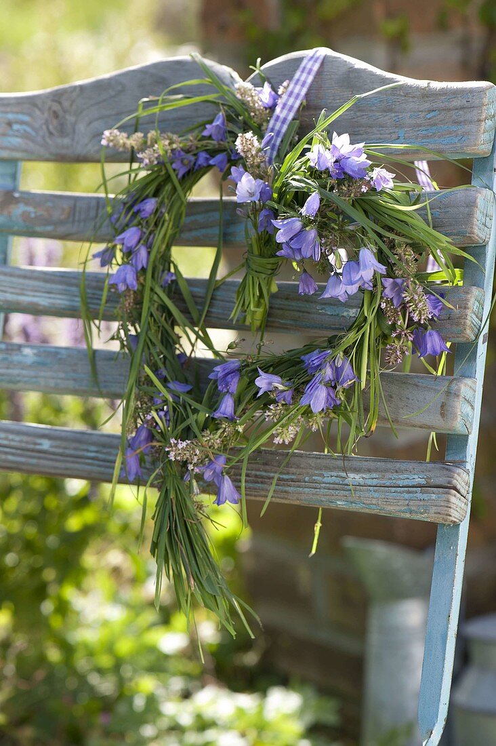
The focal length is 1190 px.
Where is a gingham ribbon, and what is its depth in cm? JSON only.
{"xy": [293, 101], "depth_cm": 84.5}
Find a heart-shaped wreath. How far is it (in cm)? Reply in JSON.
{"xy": [257, 386], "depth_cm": 81.3}
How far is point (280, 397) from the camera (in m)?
0.793
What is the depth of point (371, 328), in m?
0.783
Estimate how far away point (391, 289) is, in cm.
77.4
